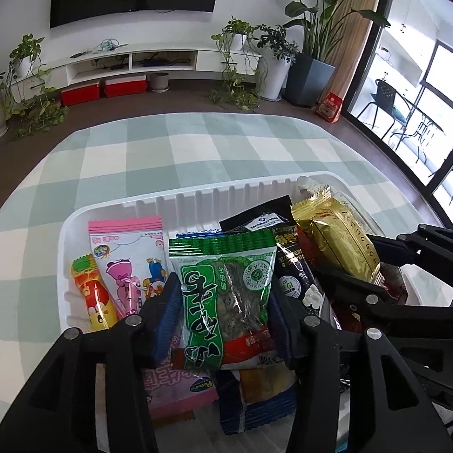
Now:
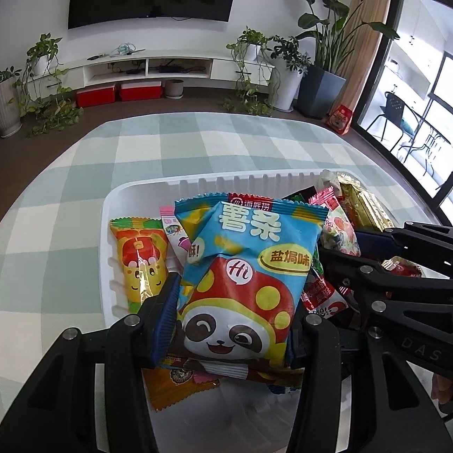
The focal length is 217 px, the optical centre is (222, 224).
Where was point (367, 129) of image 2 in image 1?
[358, 117]
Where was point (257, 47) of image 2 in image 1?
[243, 37]
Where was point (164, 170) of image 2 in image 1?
[129, 184]
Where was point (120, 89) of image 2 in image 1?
[104, 85]
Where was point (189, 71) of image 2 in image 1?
[174, 63]
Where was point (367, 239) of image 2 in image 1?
moved
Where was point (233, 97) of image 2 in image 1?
[220, 88]
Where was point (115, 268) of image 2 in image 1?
[72, 302]
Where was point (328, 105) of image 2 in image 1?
[317, 93]
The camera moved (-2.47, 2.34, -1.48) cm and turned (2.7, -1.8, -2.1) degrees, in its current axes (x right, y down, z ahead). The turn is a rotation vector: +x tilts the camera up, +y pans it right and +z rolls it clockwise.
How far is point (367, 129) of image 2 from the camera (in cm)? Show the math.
Same point in image 1: (358, 117)
Lens distortion: too large to triangulate
Depth by eye ~ 214.9 cm
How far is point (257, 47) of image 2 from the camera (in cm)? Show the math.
Same point in image 1: (243, 37)
Lens distortion: too large to triangulate
Depth by eye ~ 133.4 cm
